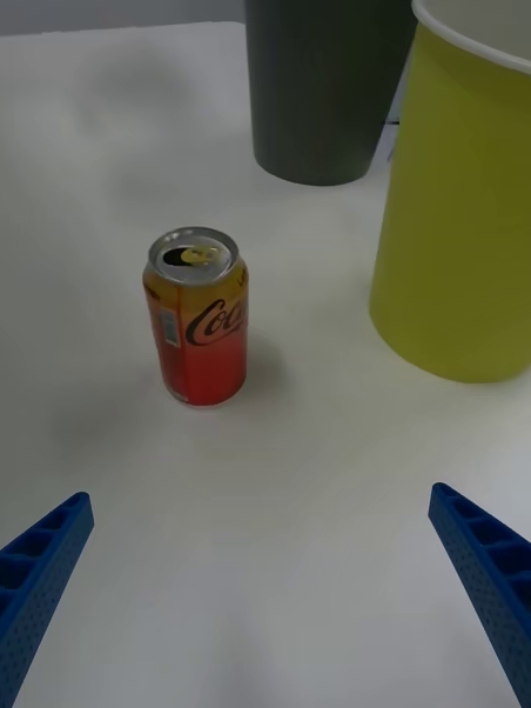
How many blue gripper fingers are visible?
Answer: Two blue gripper fingers are visible.
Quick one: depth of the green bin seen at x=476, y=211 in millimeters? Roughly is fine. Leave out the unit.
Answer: 277
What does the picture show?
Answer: An opened Coca-Cola can stands on a white surface near a yellow-green container and a dark grey one, with blue gripper fingers at the bottom edges.
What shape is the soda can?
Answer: The soda can is cylindrical.
